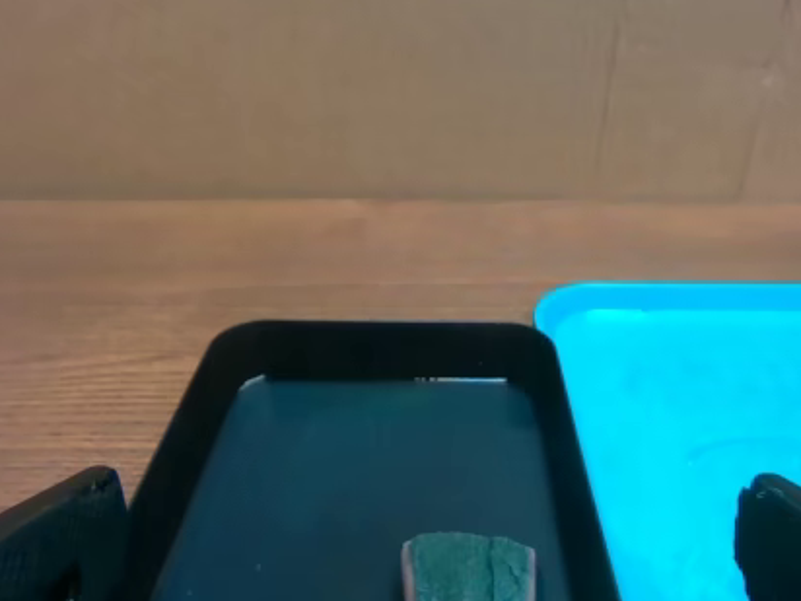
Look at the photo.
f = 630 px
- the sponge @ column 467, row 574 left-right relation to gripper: right
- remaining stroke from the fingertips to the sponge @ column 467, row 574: 9cm
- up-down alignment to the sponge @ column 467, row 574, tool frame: down 13cm
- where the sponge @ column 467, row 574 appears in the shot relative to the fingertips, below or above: below
